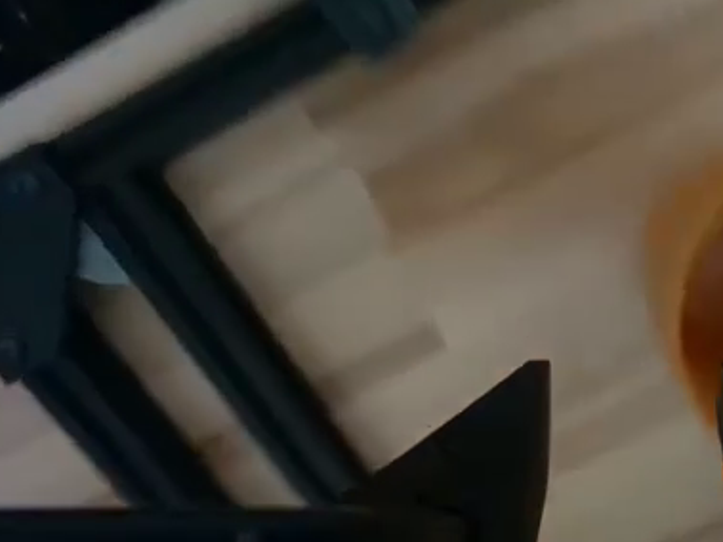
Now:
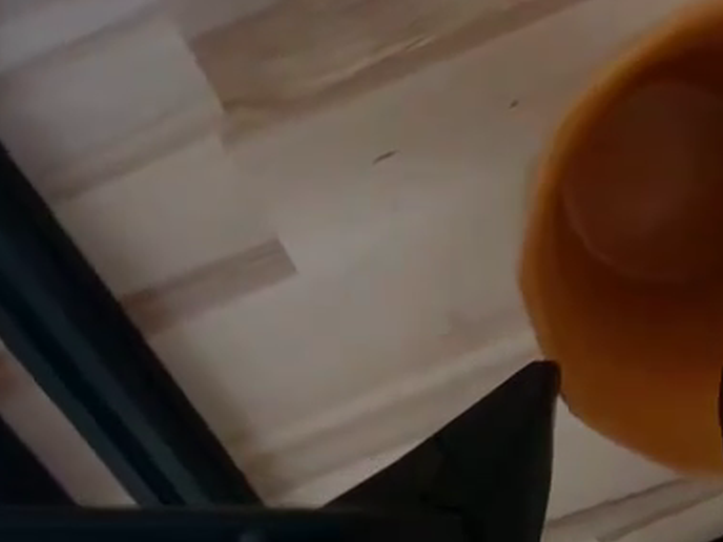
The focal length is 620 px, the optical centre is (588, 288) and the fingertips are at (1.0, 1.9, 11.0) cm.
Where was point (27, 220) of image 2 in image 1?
[251, 328]
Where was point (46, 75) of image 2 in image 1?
[257, 218]
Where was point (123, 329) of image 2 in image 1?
[318, 405]
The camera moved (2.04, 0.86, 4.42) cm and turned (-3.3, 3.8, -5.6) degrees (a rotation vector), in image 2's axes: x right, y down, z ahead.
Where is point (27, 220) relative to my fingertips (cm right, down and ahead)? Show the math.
Match in image 1: (251, 328)
Lens distortion: small
Corrected for the turn = (251, 328) rotated by (3.3, -3.8, 5.6) degrees = (195, 257)
Shift in x = 195 - 27 = 168 px
Pixels from centre = 195 - 588 = -393 px
Depth = (focal length · move right - pixels from centre · move ahead) / shift = (620 · 2.04 - (-393) · 4.42) / 168 = (1264.8 - (-1737.06)) / 168 = 3001.86 / 168 = 17.9 cm
Right of the camera ≈ -16.4 cm
Down from the camera ≈ -2.0 cm
Offset = (right, down, depth) - fingertips = (-16.4, -2.0, 17.9) - (1.0, 1.9, 11.0) = (-17.4, -3.9, 6.9) cm
Would closing now pinch that exact spot? no
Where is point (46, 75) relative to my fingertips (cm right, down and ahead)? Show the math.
Match in image 1: (257, 218)
Lens distortion: small
Corrected for the turn = (257, 218) rotated by (3.3, -3.8, 5.6) degrees = (209, 142)
Shift in x = 209 - 46 = 163 px
Pixels from centre = 209 - 588 = -379 px
Depth = (focal length · move right - pixels from centre · move ahead) / shift = (620 · 2.04 - (-379) · 4.42) / 163 = (1264.8 - (-1675.18)) / 163 = 2939.98 / 163 = 18.0 cm
Right of the camera ≈ -16.0 cm
Down from the camera ≈ -6.3 cm
Offset = (right, down, depth) - fingertips = (-16.0, -6.3, 18.0) - (1.0, 1.9, 11.0) = (-17.0, -8.2, 7.0) cm
Would closing now pinch that exact spot? no
